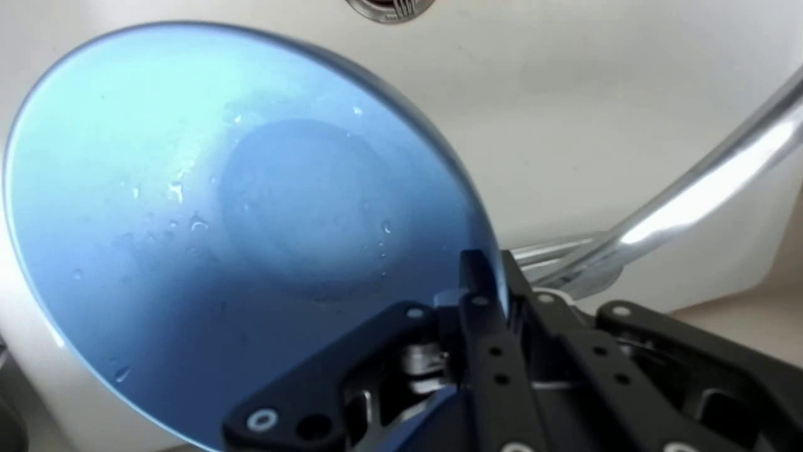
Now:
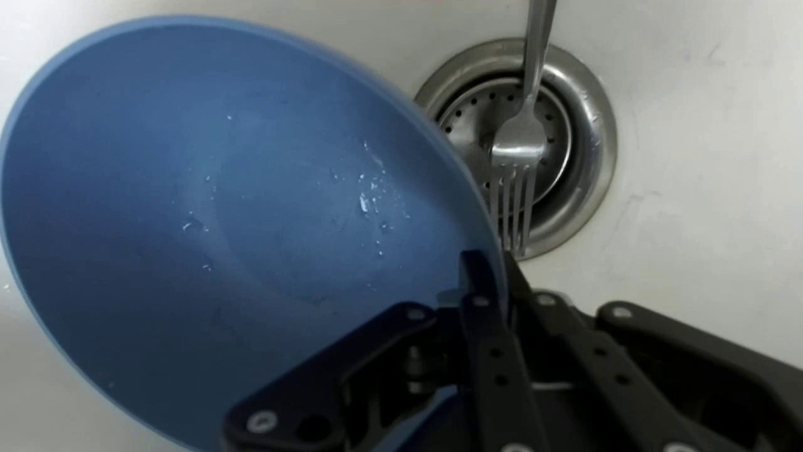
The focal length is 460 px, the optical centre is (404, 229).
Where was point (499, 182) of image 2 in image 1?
out of view
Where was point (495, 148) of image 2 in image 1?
out of view
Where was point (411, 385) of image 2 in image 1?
on the gripper
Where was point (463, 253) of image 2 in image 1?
on the gripper
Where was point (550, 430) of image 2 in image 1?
on the gripper
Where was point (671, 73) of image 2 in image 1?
out of view
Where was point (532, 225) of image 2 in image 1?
out of view
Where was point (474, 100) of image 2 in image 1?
out of view
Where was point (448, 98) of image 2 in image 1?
out of view
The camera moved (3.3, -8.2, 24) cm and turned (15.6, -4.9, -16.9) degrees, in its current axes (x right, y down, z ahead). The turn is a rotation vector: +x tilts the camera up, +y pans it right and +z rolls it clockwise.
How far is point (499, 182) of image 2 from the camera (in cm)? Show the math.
In image 1: out of view, so can't triangulate
Depth ≈ 23.8 cm
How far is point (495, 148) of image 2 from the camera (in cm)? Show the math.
In image 1: out of view, so can't triangulate
Depth ≈ 23.3 cm
